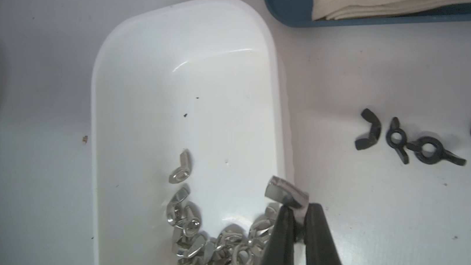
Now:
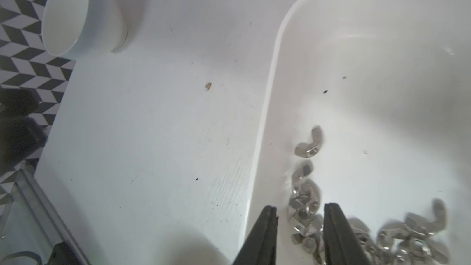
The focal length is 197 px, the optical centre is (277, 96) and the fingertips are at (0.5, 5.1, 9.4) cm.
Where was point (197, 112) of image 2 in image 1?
[79, 169]
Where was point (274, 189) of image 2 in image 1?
[151, 223]
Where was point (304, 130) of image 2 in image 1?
[175, 157]
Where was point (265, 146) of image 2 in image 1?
[113, 189]
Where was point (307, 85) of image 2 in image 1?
[167, 114]
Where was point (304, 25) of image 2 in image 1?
[124, 68]
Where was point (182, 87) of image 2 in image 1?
[60, 148]
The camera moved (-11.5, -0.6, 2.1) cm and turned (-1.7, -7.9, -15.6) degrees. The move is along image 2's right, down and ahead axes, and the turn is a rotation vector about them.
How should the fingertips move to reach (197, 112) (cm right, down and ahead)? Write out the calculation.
Match in image 1: (79, 169)
Lens distortion: small
Corrected for the turn = (79, 169) rotated by (1.7, 7.9, 15.6) degrees = (118, 109)
Disparity in x = 118 − 197 = -79 px
Pixels from centre = 118 − 277 = -159 px
Depth = (focal length × move right − pixels from centre × move ahead) ÷ disparity = (197 × (-11.5) − (-159) × 2.1) ÷ (-79) = (-2265.5 − (-333.9)) ÷ (-79) = -1931.6 ÷ (-79) = 24.5 cm
Right of the camera = (x − centre x) × depth ÷ focal length = (197 − 277) × 24.5 ÷ 197 = -9.9 cm
Down from the camera = (y − centre y) × depth ÷ focal length = (112 − 96) × 24.5 ÷ 197 = 2.0 cm
From the fingertips = (right, down, depth) − fingertips = (-9.9, 2.0, 24.5) − (0.5, 5.1, 9.4) = (-10.4, -3.1, 15.1) cm
Between the fingers? no
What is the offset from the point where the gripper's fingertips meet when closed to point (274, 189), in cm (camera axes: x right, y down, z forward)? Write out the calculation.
Match in image 1: (151, 223)
Lens distortion: small
Corrected for the turn = (151, 223) rotated by (1.7, 7.9, 15.6) degrees = (163, 174)
Disparity in x = 163 − 274 = -111 px
Pixels from centre = 163 − 277 = -114 px
Depth = (focal length × move right − pixels from centre × move ahead) ÷ disparity = (197 × (-11.5) − (-114) × 2.1) ÷ (-111) = (-2265.5 − (-239.4)) ÷ (-111) = -2026.1 ÷ (-111) = 18.3 cm
Right of the camera ≈ -0.3 cm
Down from the camera ≈ 8.1 cm
From the fingertips = (right, down, depth) − fingertips = (-0.3, 8.1, 18.3) − (0.5, 5.1, 9.4) = (-0.8, 3.0, 8.9) cm
Between the fingers? no
